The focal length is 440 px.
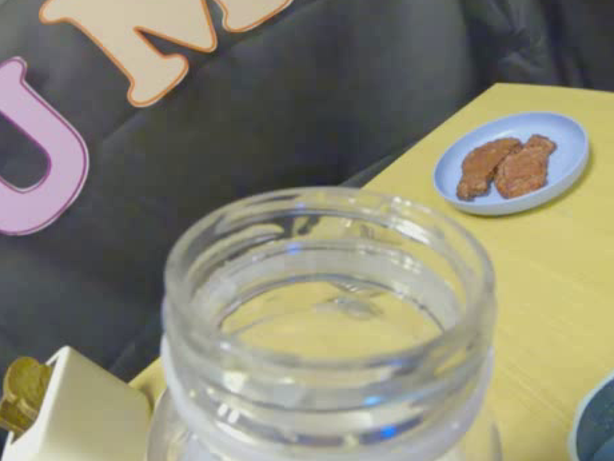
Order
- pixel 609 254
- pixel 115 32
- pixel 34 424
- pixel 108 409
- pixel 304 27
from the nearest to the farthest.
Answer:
pixel 609 254 < pixel 34 424 < pixel 108 409 < pixel 115 32 < pixel 304 27

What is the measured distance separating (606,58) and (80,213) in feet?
3.97

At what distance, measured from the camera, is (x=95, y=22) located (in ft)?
1.90

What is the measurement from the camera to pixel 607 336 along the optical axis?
0.872 feet

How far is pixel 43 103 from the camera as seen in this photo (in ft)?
1.96

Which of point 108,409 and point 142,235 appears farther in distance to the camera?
point 142,235

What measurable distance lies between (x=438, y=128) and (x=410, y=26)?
24.3cm

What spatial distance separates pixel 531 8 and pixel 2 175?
1.12 m

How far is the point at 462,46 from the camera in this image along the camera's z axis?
76.7cm

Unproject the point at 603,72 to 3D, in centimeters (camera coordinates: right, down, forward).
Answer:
(71.9, -48.5, 83.9)

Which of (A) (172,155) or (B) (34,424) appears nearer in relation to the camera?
(B) (34,424)

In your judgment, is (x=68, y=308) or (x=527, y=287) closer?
(x=527, y=287)

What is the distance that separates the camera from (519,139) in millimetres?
533

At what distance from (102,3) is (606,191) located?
778 mm

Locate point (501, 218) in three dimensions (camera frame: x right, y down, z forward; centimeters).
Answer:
(21.4, -2.1, 45.3)

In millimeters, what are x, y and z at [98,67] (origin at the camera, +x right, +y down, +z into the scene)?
(-336, -314, 609)

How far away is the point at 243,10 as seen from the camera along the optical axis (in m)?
0.65

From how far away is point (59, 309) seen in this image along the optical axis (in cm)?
70.1

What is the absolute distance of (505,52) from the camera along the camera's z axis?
2.609ft

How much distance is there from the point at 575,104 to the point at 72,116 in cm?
78.2

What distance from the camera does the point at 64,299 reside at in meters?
0.70

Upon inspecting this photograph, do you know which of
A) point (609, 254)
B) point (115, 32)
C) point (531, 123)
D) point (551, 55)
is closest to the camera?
point (609, 254)

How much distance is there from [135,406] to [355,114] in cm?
65.1
